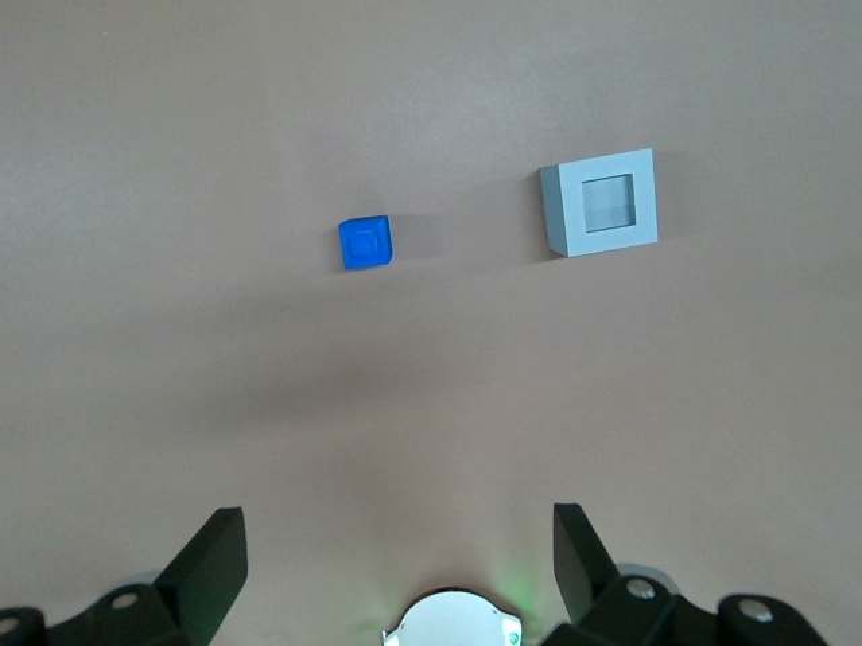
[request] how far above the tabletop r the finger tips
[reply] The drop is 45 centimeters.
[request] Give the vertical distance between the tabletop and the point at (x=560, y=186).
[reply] It's 7 centimeters up.
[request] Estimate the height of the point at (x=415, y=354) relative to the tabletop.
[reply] Its height is 0 centimeters.
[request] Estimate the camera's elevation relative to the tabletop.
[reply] It's 59 centimeters up.
